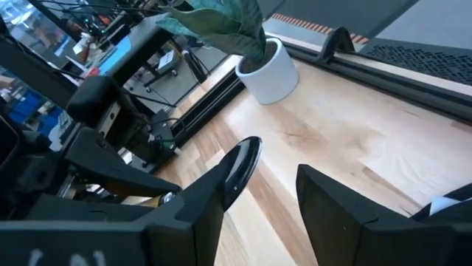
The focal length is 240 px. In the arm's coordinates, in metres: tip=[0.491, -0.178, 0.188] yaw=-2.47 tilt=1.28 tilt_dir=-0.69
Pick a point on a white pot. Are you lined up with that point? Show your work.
White pot: at (271, 82)
Where the gripper would land if lowered vertically: below the image
Gap right in the image ≈ -0.030 m
Gap up in the image ≈ 0.301 m
Image right, in the arm's axes = (cos(yaw), sin(yaw)) = (cos(-2.47), sin(-2.47)) = (-0.783, -0.622)
Image up, in the arm's axes = (-sin(yaw), cos(yaw)) = (0.622, -0.783)
Move = gap right × image right + gap up × image up = -0.030 × (-0.783, -0.622) + 0.301 × (0.622, -0.783) = (0.211, -0.217) m
Goal = tip + move = (0.491, -0.178) + (0.211, -0.217) = (0.702, -0.395) m
Length of the move = √(0.211² + (-0.217)²) = 0.303 m
Lined up (within 0.02 m)? 0.303 ≥ 0.02, so no
